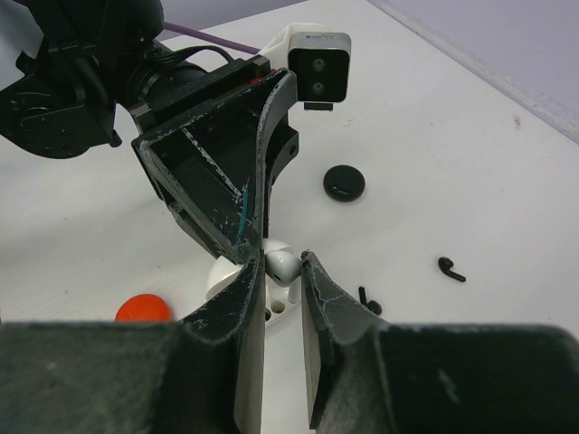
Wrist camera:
Between the surface at x=492, y=169 and the surface at x=458, y=42, the one closer to the camera is the surface at x=492, y=169.
Between the surface at x=519, y=79 and the surface at x=23, y=88, the one closer to the camera is the surface at x=23, y=88.
Between the surface at x=327, y=349 and the surface at x=326, y=16, the one closer to the camera is the surface at x=327, y=349.
Relative to the camera, the surface at x=52, y=137 sits at a depth of 24.7cm.
